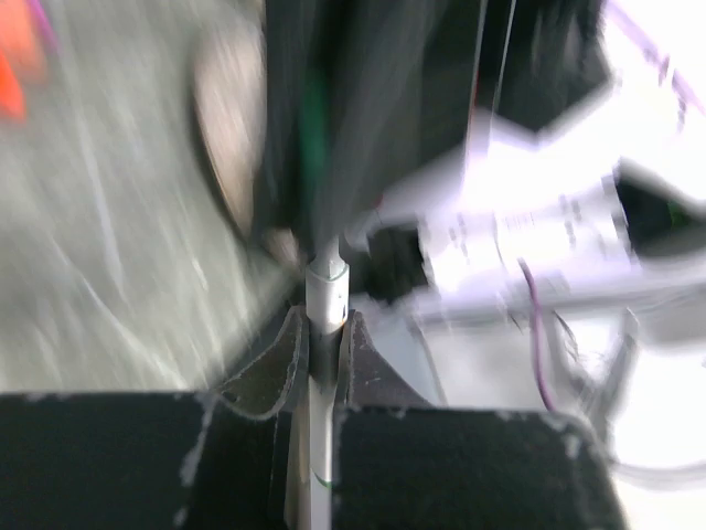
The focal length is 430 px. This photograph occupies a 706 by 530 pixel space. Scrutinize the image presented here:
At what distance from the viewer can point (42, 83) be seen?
0.886 feet

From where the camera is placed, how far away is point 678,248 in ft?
1.21

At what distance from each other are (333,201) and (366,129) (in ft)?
0.06

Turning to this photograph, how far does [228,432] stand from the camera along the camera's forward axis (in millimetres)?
40

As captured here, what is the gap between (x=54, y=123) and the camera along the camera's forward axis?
0.895 feet

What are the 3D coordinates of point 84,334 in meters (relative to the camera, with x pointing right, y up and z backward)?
(-0.166, -0.041, -0.266)

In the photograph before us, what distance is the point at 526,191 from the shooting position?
0.43 meters

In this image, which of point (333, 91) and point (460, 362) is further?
point (460, 362)

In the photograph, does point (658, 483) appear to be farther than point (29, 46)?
Yes

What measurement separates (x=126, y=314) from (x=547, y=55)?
0.29 metres

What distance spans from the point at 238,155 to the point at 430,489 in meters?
0.44

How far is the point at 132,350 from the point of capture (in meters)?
0.29

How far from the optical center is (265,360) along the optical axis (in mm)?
97

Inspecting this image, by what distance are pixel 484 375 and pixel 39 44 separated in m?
1.02

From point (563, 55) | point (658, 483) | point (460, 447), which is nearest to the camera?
point (460, 447)

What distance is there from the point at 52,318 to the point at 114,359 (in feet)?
0.15

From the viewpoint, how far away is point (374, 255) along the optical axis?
503 mm

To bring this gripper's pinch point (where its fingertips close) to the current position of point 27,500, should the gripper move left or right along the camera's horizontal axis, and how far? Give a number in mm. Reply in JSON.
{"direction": "left", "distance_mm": 17}

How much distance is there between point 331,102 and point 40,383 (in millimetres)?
241

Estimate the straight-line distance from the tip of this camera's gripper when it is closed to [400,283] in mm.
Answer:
336

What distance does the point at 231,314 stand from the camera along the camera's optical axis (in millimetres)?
393

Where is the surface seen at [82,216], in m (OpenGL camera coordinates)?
(-0.175, 0.033, -0.278)

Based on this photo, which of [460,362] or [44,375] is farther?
[460,362]

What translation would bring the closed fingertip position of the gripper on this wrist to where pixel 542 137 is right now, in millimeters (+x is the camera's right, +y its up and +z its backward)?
(114, 91, -94)

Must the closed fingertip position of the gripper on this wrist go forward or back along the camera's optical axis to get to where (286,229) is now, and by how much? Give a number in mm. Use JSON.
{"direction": "back", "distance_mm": 45}

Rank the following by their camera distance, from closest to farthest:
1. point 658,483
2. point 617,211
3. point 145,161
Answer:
point 145,161, point 617,211, point 658,483

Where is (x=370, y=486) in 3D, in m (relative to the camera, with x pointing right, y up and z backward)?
(0.001, -0.015, -0.030)
